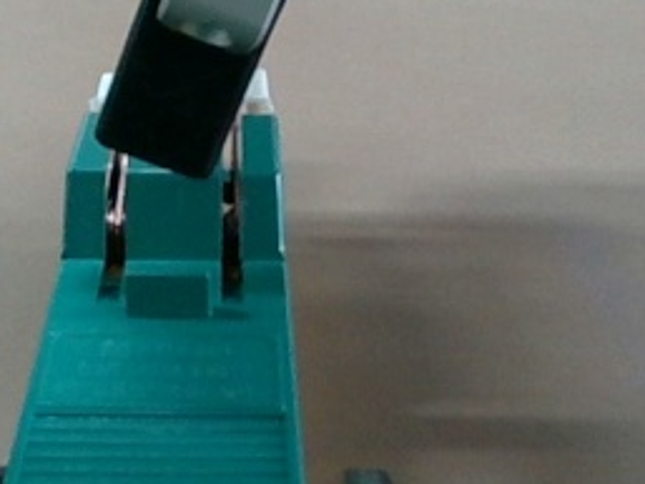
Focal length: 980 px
Query: I'm trying to tell which is farther from the camera, the point at column 375, row 204 or the point at column 181, row 399.
Result: the point at column 375, row 204
Query: How much distance separates the camera from the point at column 101, row 224?
Result: 182 mm
Query: Is the point at column 598, row 472 at a shallower depth than the point at column 297, row 8? True or false?
Result: true
Query: Find the distance between the point at column 618, row 420 and the camera.
Result: 205 mm
Query: So how far away from us is the point at column 18, row 11 in this picture?
Result: 392 mm
